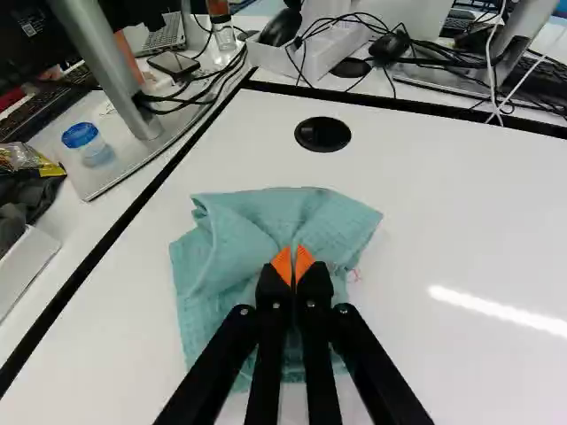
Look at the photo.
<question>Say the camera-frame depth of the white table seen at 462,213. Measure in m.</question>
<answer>0.244 m.</answer>
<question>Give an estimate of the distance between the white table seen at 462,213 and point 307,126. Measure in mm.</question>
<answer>242 mm.</answer>
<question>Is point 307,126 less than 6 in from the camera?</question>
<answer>No.</answer>
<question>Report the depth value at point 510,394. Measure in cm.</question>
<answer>15.6 cm.</answer>
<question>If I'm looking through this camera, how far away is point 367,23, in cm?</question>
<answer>45.1 cm.</answer>
